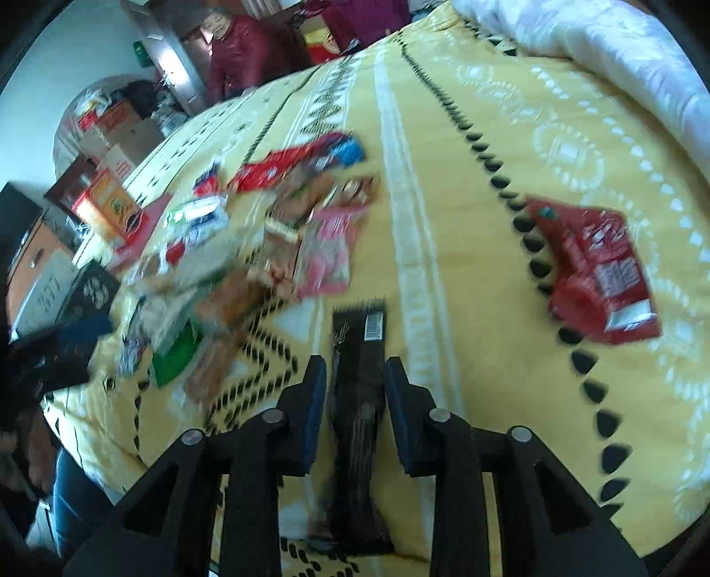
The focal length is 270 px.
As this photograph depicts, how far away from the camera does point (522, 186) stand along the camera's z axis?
7.17 inches

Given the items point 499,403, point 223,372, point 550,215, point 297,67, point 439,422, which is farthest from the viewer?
point 297,67

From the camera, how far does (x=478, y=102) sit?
0.28 meters

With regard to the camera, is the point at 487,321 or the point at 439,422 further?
the point at 487,321

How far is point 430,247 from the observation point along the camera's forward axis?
0.18 m

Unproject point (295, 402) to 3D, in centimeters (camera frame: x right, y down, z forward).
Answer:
(-2.0, 3.6, 8.6)

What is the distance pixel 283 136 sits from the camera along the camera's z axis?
15.69 inches

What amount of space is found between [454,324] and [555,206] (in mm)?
113

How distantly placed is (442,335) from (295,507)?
0.13m

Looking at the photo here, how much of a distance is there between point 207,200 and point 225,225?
6.1cm

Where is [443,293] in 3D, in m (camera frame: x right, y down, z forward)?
(0.054, -0.002, 0.160)

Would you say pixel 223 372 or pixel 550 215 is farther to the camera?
pixel 223 372

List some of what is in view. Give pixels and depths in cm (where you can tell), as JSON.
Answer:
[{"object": "red packet", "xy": [594, 271]}, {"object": "yellow bedspread", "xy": [466, 132], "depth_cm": 24.4}, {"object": "red jacket", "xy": [235, 49]}, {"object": "pink packet", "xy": [330, 253], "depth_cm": 19.5}, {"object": "orange-red carton", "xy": [108, 208]}, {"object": "dark snack bar", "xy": [360, 328], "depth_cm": 15.8}]

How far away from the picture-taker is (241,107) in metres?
0.68

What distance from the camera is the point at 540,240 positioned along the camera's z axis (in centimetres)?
15.6

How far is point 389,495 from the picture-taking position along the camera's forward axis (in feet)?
0.34

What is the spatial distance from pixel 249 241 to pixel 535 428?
0.28m

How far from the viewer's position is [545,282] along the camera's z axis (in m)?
0.14
